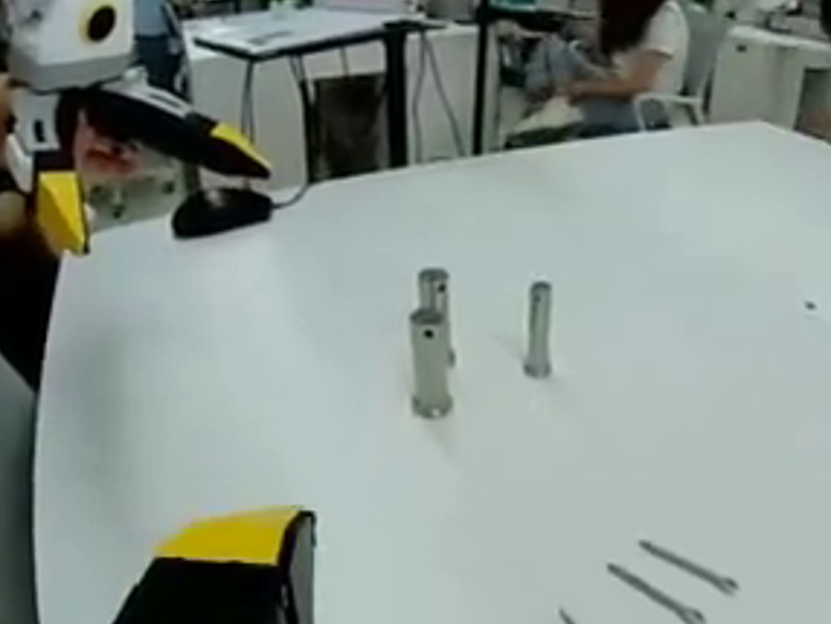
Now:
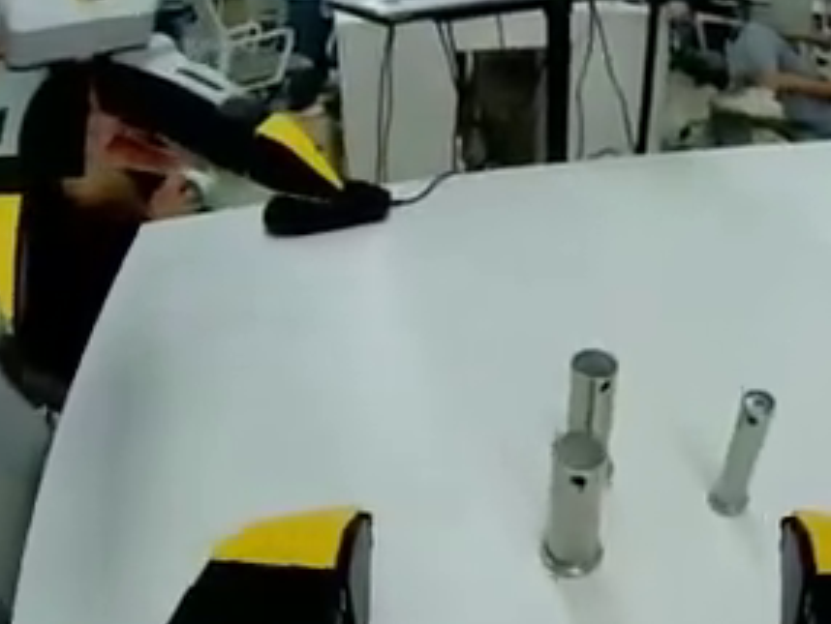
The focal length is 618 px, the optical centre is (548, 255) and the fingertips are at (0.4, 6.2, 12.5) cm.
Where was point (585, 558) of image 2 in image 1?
[441, 404]
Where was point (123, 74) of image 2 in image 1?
[108, 97]
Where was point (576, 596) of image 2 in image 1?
[438, 430]
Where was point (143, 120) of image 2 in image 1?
[123, 131]
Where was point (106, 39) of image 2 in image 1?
[100, 72]
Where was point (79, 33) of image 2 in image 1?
[85, 67]
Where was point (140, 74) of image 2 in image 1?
[121, 97]
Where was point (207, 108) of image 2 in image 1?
[173, 121]
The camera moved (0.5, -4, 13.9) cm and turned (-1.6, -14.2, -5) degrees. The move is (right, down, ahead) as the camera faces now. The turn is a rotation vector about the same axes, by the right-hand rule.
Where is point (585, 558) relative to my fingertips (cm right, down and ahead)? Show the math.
Match in image 1: (441, 404)
Lens distortion: too large to triangulate
Depth ≈ 22.2 cm
Right of the camera ≈ 1.4 cm
Down from the camera ≈ 12.0 cm
Offset = (right, down, depth) − fingertips = (1.4, 12.0, 22.2) − (0.4, 6.2, 12.5) = (1.0, 5.8, 9.7) cm
Would closing now pinch that exact spot? no
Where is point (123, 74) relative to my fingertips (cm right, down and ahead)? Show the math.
Match in image 1: (108, 97)
Lens distortion: too large to triangulate
Depth ≈ 21.4 cm
Right of the camera ≈ -18.6 cm
Down from the camera ≈ -7.9 cm
Offset = (right, down, depth) − fingertips = (-18.6, -7.9, 21.4) − (0.4, 6.2, 12.5) = (-19.0, -14.1, 8.9) cm
Would closing now pinch that exact spot? no
